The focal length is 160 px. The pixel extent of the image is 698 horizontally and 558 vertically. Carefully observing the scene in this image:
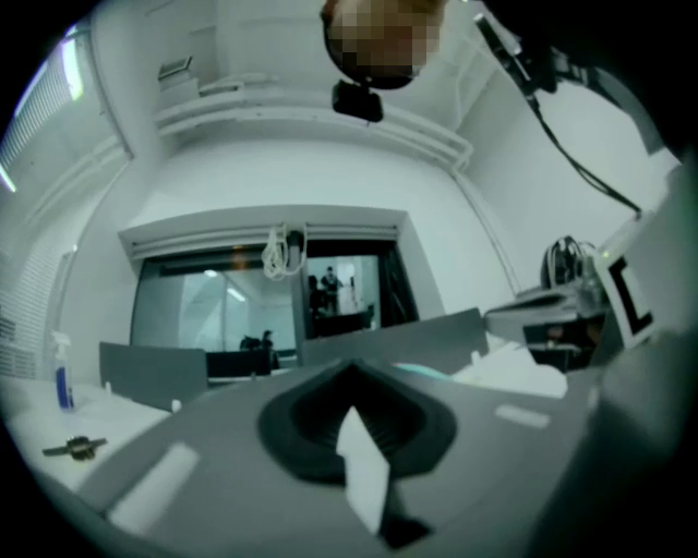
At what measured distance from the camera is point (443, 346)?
1.891 ft

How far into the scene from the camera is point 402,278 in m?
1.185

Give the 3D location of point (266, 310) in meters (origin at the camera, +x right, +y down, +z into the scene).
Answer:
(-0.637, 0.228, 1.155)

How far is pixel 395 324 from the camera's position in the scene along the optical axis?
125.4cm

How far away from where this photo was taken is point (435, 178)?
1.543 meters

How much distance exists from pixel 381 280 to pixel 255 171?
129.6 cm

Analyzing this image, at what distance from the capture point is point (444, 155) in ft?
5.307

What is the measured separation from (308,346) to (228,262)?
1.104 meters

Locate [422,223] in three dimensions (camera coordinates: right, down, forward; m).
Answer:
(0.519, -0.407, 1.101)

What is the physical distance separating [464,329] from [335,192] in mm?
1065

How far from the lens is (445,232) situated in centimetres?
115.0

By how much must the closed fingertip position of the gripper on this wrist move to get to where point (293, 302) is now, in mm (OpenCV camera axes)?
(-333, 75, 797)

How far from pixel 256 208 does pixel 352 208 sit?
582 millimetres

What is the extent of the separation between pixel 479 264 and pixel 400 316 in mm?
785

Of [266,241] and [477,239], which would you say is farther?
[477,239]

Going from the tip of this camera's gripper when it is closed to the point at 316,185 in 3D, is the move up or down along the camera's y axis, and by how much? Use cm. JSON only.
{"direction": "up", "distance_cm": 68.0}

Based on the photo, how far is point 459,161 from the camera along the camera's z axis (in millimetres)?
1583

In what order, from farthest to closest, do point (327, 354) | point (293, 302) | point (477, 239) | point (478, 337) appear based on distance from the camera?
point (477, 239) > point (293, 302) > point (478, 337) > point (327, 354)

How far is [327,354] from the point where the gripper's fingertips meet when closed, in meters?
0.437

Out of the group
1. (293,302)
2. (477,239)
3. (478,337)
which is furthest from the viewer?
(477,239)

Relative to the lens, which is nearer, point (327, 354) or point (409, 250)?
point (327, 354)

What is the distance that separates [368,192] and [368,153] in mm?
688

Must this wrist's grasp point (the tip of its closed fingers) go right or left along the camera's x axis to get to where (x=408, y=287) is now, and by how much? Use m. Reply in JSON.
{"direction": "right", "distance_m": 0.409}

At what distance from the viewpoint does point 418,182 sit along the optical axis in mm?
1363

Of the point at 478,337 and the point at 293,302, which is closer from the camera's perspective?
the point at 478,337

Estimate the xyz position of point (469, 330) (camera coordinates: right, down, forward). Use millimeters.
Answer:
(529, 227, 624)

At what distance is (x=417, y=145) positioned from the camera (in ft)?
4.852
